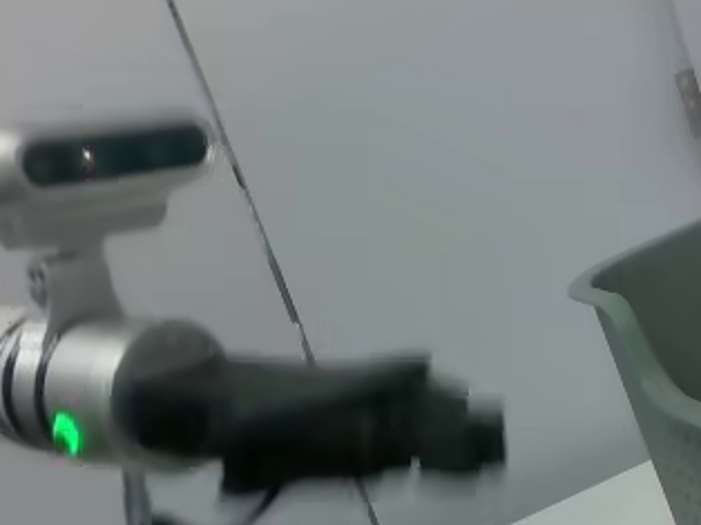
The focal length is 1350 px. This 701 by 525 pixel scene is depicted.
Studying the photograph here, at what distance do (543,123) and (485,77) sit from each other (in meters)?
0.05

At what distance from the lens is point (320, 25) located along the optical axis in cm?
88.0

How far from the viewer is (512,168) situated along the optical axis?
2.987 feet

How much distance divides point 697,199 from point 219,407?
1.671 feet

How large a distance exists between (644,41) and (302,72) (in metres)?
0.23

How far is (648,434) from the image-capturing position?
52.6 centimetres

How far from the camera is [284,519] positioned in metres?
0.93

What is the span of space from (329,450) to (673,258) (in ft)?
0.58

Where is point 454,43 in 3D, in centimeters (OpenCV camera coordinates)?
(6.8, -14.2, 89.2)

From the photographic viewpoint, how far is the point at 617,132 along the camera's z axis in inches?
35.99

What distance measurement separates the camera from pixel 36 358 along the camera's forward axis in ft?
1.83

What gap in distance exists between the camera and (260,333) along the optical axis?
90.5cm

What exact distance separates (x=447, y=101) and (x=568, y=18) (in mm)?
95

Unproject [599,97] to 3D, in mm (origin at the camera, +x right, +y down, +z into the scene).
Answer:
(166, -109, 909)

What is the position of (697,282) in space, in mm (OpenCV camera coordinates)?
(151, 9, 585)

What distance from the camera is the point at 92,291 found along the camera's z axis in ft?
1.89

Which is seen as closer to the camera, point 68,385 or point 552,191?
point 68,385

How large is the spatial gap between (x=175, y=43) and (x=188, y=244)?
0.417 ft

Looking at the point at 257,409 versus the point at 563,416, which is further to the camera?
the point at 563,416

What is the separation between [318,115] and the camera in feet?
2.92

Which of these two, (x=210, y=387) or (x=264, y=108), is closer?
(x=210, y=387)
